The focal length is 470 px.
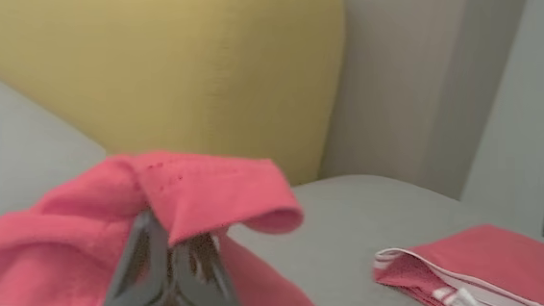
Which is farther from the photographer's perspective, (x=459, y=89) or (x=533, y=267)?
(x=459, y=89)

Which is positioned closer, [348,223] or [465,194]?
[348,223]

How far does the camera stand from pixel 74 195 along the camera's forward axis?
0.098m

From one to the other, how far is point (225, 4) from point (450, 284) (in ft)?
1.448

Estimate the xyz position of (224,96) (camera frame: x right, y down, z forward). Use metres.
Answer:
(-0.069, -0.081, 0.683)

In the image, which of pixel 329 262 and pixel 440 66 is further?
pixel 440 66

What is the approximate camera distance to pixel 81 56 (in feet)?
2.879

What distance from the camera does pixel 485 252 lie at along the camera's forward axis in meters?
0.524

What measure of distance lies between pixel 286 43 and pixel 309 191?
0.219m

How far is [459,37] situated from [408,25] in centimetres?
7.6

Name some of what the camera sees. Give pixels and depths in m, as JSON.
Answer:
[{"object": "folded red garment", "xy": [513, 296], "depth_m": 0.424}]

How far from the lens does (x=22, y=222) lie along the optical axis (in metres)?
0.097

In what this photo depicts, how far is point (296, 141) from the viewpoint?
32.29 inches

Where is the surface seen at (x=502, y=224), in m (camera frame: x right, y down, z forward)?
(0.292, 0.094, 0.671)

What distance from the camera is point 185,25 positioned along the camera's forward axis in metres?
0.680

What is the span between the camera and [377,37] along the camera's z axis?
84.6 centimetres

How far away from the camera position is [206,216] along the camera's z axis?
0.297 feet

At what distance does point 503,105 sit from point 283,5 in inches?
20.22
